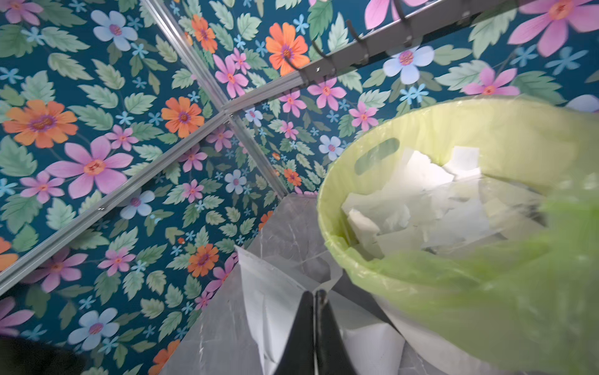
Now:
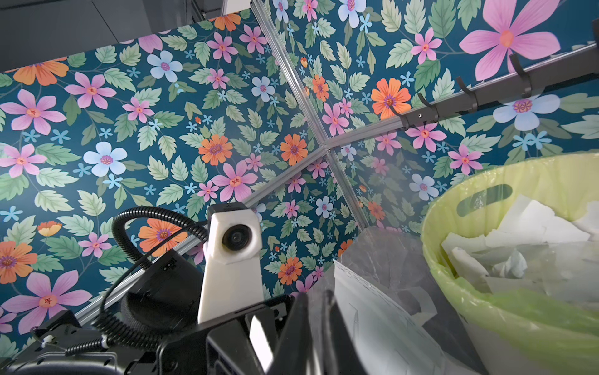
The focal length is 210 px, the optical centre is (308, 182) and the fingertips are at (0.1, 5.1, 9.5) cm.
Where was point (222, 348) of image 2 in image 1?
out of view
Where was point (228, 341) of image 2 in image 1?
out of view
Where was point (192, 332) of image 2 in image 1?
out of view
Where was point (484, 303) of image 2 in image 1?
[370, 274]
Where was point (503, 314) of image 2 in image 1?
[387, 283]
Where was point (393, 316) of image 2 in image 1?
[296, 296]
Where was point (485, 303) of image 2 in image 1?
[371, 273]
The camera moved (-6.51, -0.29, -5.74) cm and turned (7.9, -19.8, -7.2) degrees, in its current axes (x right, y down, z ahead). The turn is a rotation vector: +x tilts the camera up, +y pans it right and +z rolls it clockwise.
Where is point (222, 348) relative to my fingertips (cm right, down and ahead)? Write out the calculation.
In image 1: out of view, so can't triangulate
Depth ≈ 12.8 cm
Right of the camera ≈ -5.3 cm
Down from the camera ≈ 9.5 cm
Offset = (right, down, depth) - fingertips = (-5.3, 9.5, 12.8) - (0.1, 5.1, 9.5) = (-5.4, 4.4, 3.3) cm
If I closed now, would that point be between the fingertips? no
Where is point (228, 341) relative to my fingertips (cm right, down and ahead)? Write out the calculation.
In image 1: out of view, so can't triangulate
Depth ≈ 13.4 cm
Right of the camera ≈ -5.2 cm
Down from the camera ≈ 9.4 cm
Offset = (right, down, depth) - fingertips = (-5.2, 9.4, 13.4) - (0.1, 5.1, 9.5) = (-5.3, 4.3, 3.9) cm
If I closed now, would that point be between the fingertips? no
